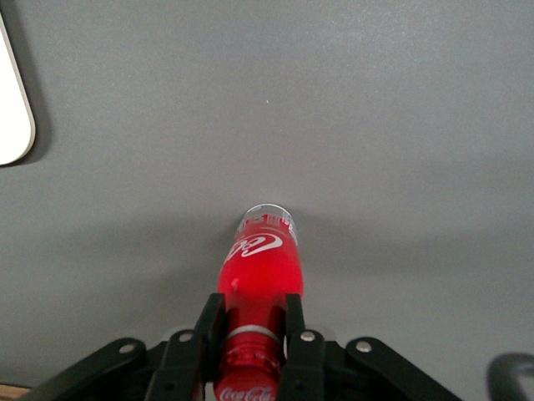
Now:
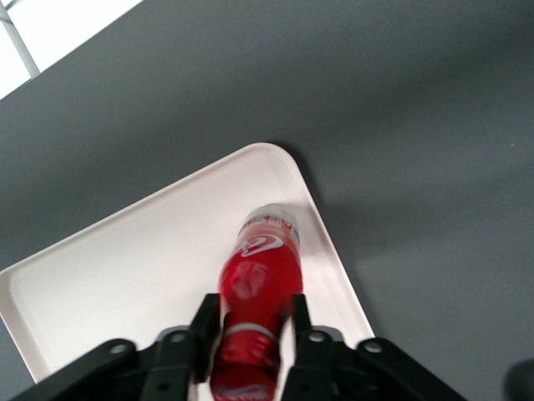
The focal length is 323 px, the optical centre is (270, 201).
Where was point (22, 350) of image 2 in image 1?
out of view
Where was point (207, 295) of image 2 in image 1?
on the gripper
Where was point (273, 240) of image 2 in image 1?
moved
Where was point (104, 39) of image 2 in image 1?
out of view
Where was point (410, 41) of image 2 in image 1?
out of view
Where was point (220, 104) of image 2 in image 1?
out of view
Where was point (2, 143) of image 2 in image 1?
out of view
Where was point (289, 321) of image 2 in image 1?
moved
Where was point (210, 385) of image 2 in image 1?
on the gripper
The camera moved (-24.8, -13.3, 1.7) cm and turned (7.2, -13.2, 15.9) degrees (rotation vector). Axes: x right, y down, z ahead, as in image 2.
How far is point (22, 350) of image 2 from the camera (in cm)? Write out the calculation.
Match in image 1: out of view, so can't triangulate
Depth ≈ 35.0 cm
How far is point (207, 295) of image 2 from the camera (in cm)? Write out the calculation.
Match in image 1: it moves with the camera, so can't triangulate
Depth ≈ 14.5 cm
